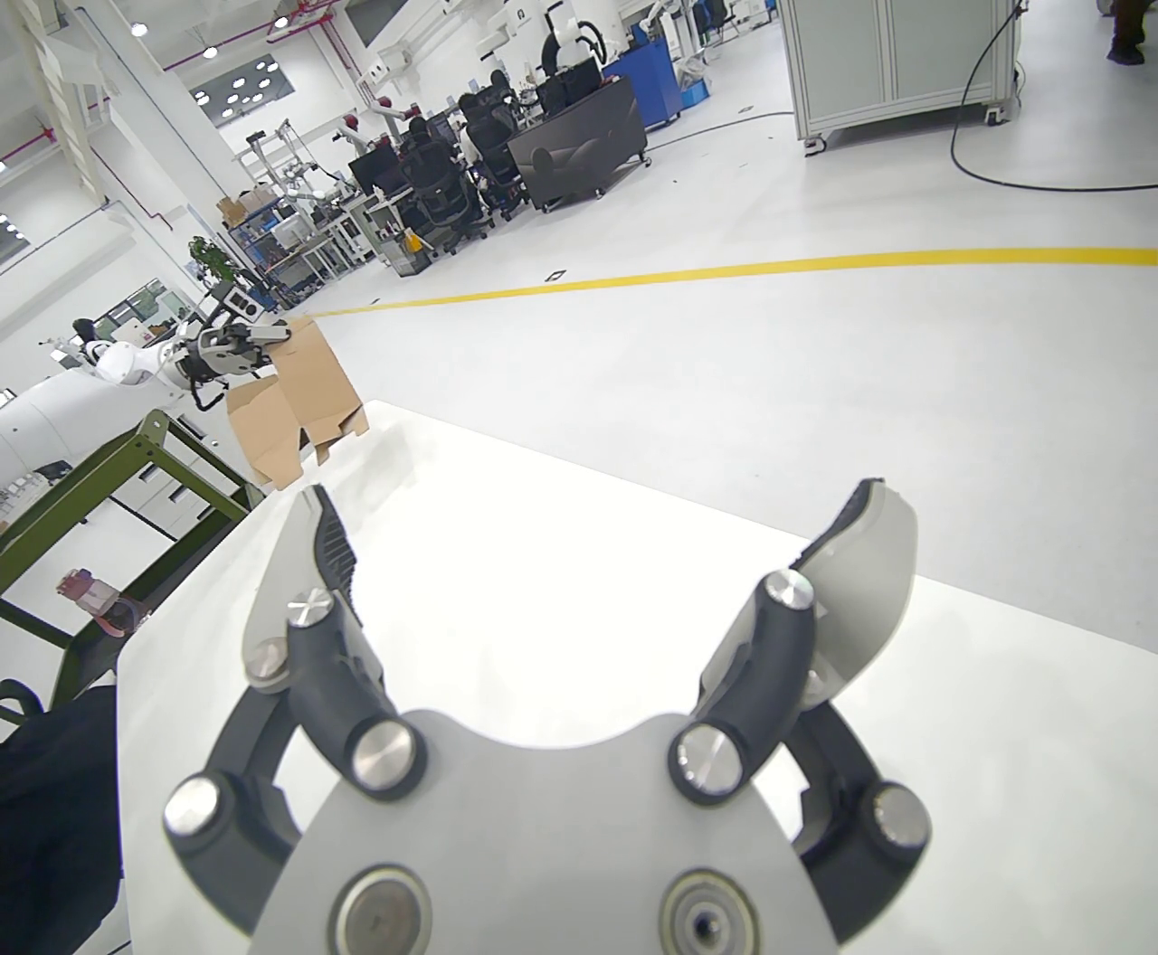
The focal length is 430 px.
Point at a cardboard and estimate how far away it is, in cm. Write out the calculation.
Location: (311, 396)
Edges: (236, 436), (343, 372)
Apparent size = sqrt((343 - 236)^2 + (436 - 372)^2) = 125 px
Actual size: about 16.8 cm
Depth = focal length * actual size / apparent size = 430 * 16.8 / 125 = 57.8 cm
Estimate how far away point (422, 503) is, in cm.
54.6
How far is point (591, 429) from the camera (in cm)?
153.5
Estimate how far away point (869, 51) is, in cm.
193.1
